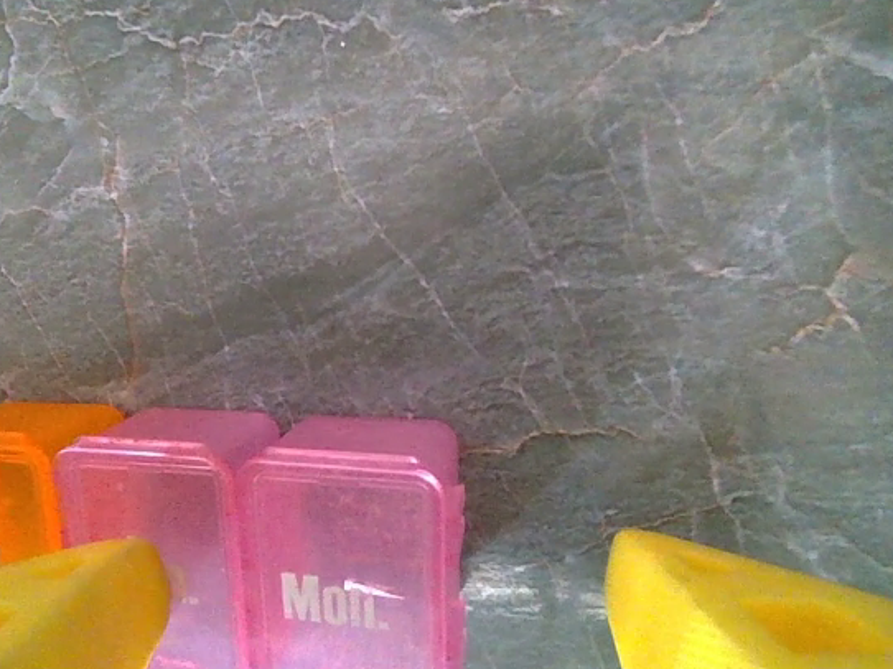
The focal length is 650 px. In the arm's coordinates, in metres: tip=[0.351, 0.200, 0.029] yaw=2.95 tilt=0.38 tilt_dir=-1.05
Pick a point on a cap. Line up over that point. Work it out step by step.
Cap: pixel (355, 498)
Spot straight below the gripper: (379, 561)
Offset right in the image ≈ -0.001 m
Offset up in the image ≈ 0.013 m
Image right, in the arm's axes = (cos(yaw), sin(yaw)) = (cos(2.95), sin(2.95)) = (-0.982, 0.190)
Image up, in the arm's axes = (-sin(yaw), cos(yaw)) = (-0.190, -0.982)
Move = offset right · image right + offset up · image up = -0.001 · (-0.982, 0.190) + 0.013 · (-0.190, -0.982) = (-0.001, -0.013) m
New position = tip + move = (0.351, 0.200) + (-0.001, -0.013) = (0.350, 0.187) m
Length of the move = √((-0.001)² + (-0.013)²) = 0.013 m
Lined up to begin with (within 0.02 m)? 0.013 < 0.02, so yes
